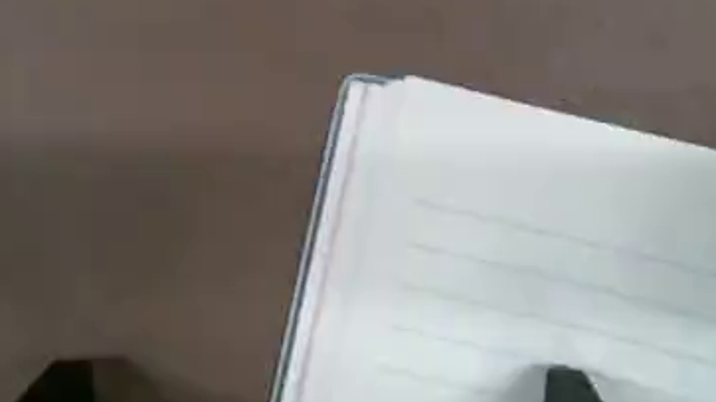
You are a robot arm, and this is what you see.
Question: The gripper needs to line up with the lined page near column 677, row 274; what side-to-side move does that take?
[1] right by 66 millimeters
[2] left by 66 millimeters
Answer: 1

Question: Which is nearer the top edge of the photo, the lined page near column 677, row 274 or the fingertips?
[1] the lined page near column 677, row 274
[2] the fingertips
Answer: 1

